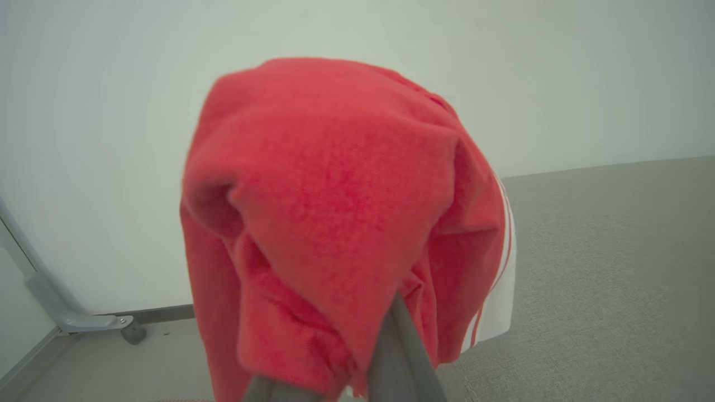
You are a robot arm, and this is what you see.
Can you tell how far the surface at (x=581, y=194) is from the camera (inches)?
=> 16.8 in or so.
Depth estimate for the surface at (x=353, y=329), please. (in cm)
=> About 6.1 cm.
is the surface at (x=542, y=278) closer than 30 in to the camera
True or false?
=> true
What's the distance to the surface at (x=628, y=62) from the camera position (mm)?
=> Maybe 527 mm.
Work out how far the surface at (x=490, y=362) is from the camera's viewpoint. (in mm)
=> About 234 mm.
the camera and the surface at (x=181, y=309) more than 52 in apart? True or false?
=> false
